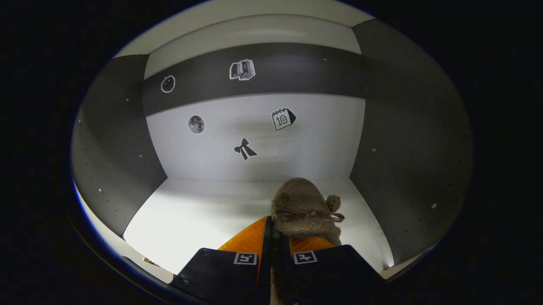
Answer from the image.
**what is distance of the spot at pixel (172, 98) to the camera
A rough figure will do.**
Roughly 21 cm.

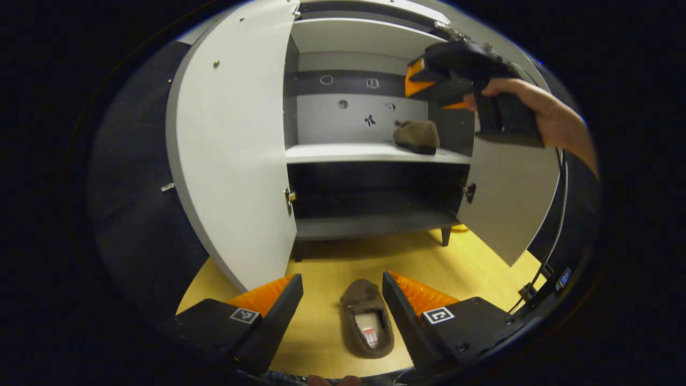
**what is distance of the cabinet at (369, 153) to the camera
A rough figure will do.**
Roughly 34 cm.

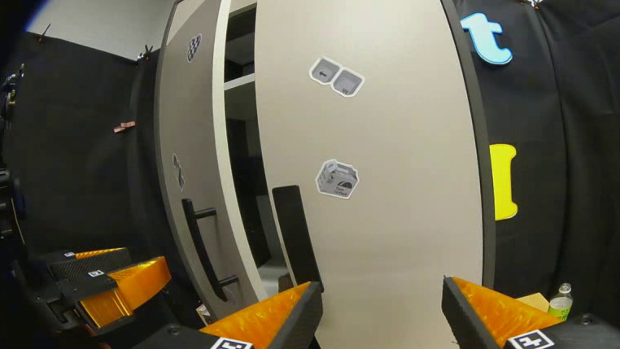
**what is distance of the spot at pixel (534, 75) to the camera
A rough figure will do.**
Roughly 69 cm.

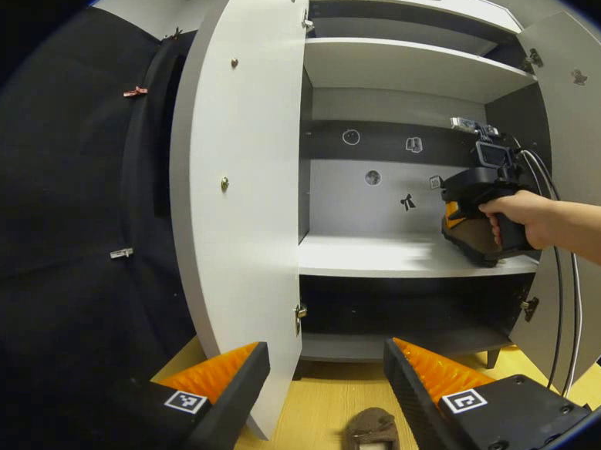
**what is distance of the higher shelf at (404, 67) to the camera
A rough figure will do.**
Roughly 39 cm.

